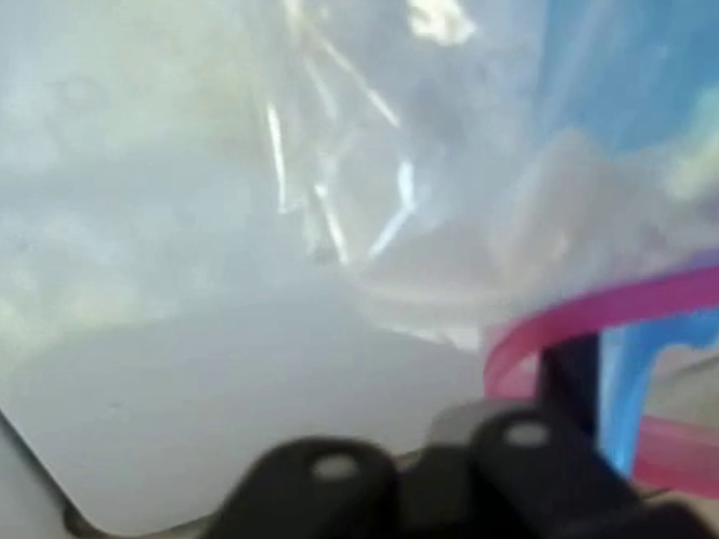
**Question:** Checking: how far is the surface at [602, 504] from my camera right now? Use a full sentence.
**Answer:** The camera is separated from the surface at [602, 504] by 4.1 inches.

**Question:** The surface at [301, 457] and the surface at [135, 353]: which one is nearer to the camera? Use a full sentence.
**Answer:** Checking the surface at [301, 457] against the surface at [135, 353], the one with less depth is the surface at [301, 457].

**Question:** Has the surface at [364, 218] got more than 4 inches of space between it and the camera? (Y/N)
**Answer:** Y.

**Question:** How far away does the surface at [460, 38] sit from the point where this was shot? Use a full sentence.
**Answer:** In camera coordinates, the surface at [460, 38] has a depth of 7.7 inches.

